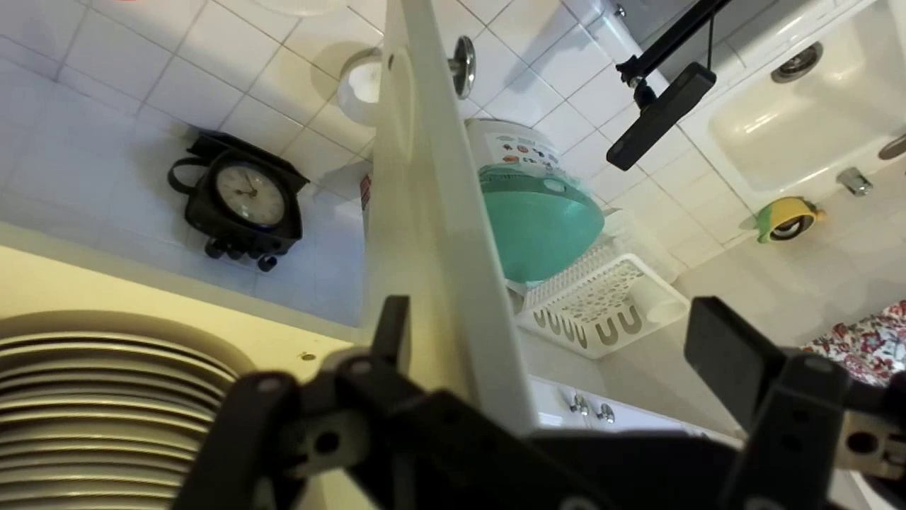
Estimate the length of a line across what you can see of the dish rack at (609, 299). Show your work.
Real size ≈ 39.4 cm
Edges: (560, 344), (663, 249)
Size in the image = √((663 − 560)² + (344 − 249)²) = 140 px
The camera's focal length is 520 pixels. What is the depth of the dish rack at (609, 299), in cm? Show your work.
Depth = focal length × real size ÷ size in the image = 520 × 39.4 ÷ 140 = 146.3 cm
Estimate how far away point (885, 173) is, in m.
1.306
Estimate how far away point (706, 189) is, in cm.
125.6
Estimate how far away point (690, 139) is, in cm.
110.8
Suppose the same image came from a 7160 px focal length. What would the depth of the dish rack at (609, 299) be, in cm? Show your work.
Depth = focal length × real size ÷ size in the image = 7160 × 39.4 ÷ 140 = 2015.0 cm
